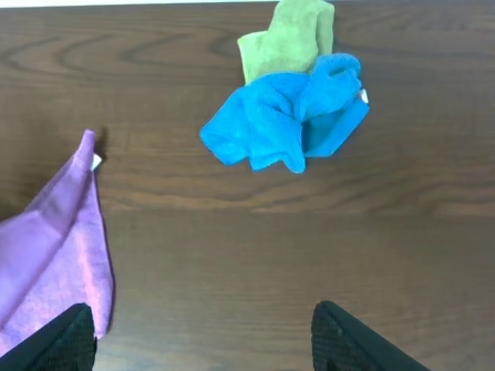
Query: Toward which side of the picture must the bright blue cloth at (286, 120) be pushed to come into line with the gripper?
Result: Left.
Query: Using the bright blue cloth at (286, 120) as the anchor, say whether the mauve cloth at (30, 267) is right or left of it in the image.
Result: Left.
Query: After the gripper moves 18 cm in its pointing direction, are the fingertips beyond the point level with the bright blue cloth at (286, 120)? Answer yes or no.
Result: No.
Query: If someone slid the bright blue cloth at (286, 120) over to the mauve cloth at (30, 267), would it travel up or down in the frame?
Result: Down.
